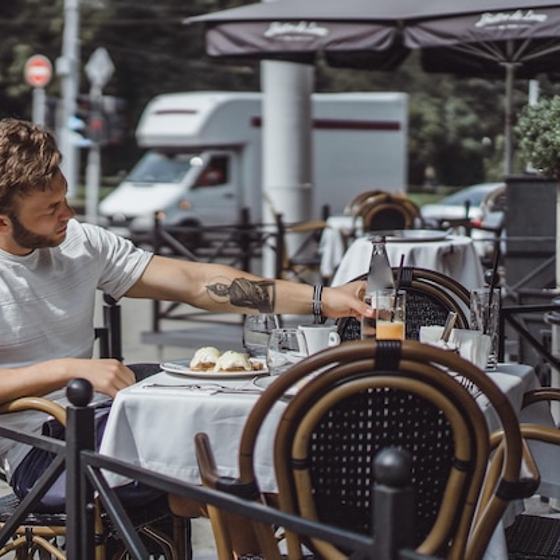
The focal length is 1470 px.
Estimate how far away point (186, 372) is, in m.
3.797
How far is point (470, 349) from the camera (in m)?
3.818
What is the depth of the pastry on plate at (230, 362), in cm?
381.8
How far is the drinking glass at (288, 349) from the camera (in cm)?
380.9
